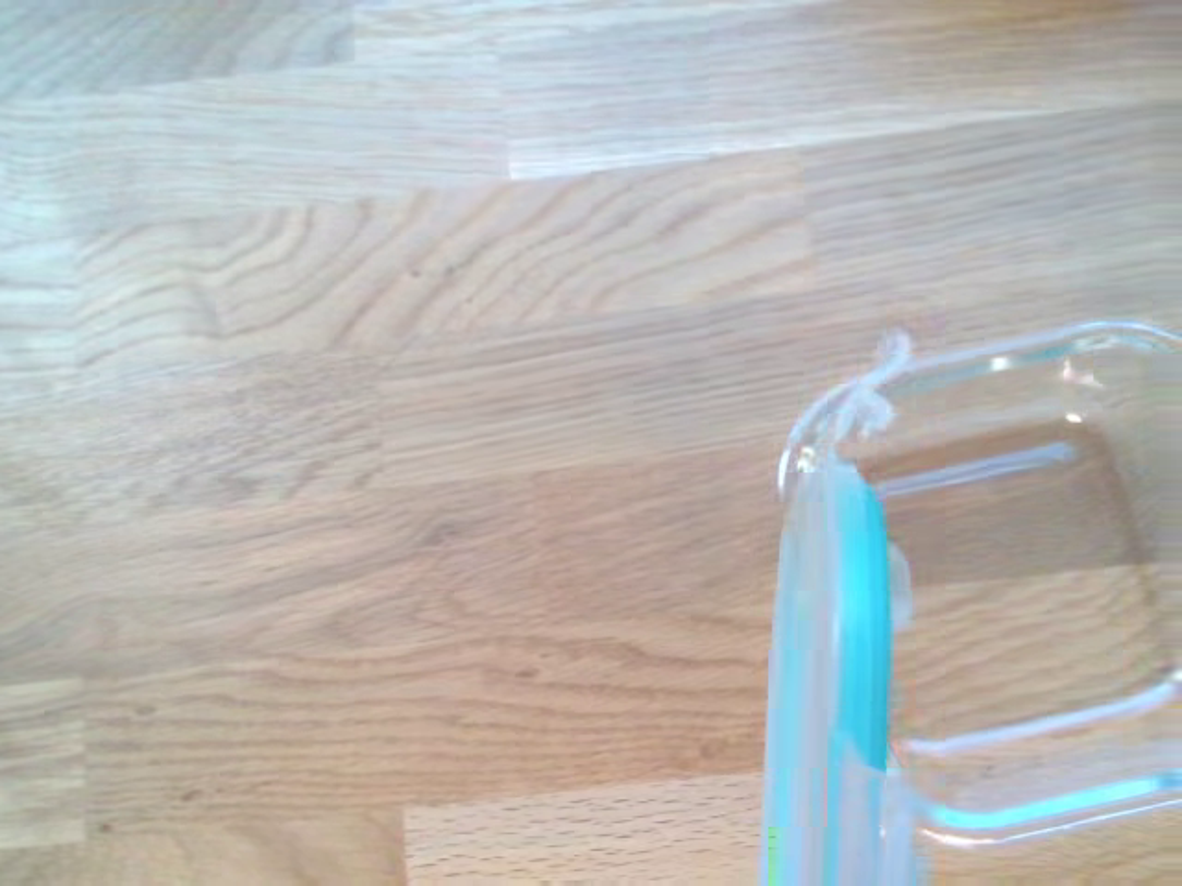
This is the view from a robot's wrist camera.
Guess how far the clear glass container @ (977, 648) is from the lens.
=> 34.4 cm.
